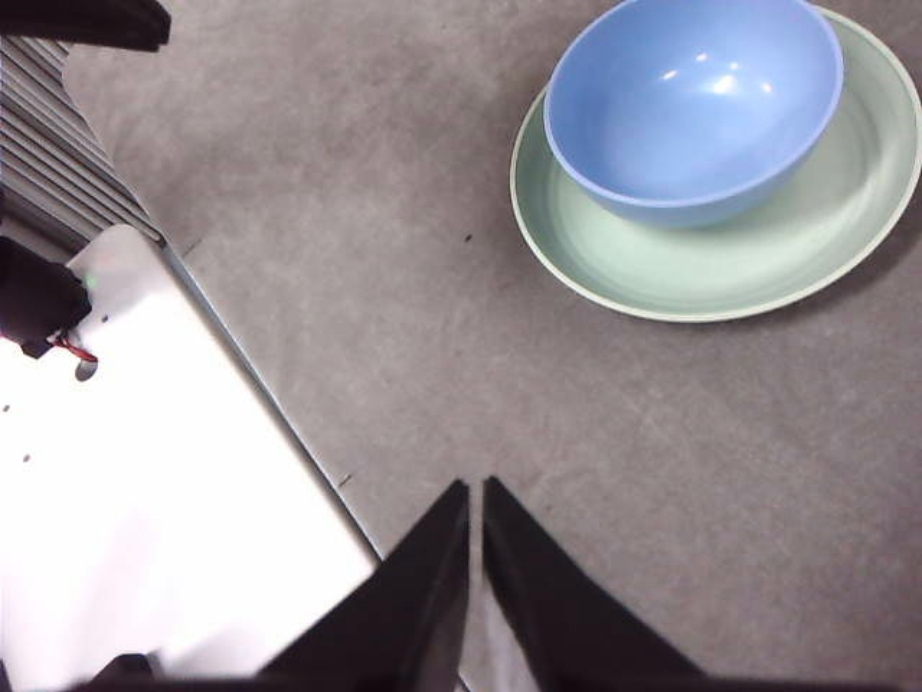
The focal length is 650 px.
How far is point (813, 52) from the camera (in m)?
0.307
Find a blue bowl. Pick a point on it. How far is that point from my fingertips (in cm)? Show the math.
Where the fingertips would meet: at (477, 500), depth ≈ 12.3 cm
Blue bowl: at (686, 107), depth ≈ 36.3 cm
Ahead = object depth − fingertip depth = 36.3 − 12.3 = 24.0 cm
Right of the fingertips ≈ 11.8 cm
Down from the fingertips ≈ -16.1 cm
Distance = √(ahead² + right² + down²) = √(24.0² + 11.8² + (-16.1)²) = 31.2 cm
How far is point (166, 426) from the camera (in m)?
0.415
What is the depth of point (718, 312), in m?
0.305
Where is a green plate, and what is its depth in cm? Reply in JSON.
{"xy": [772, 255], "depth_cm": 32.1}
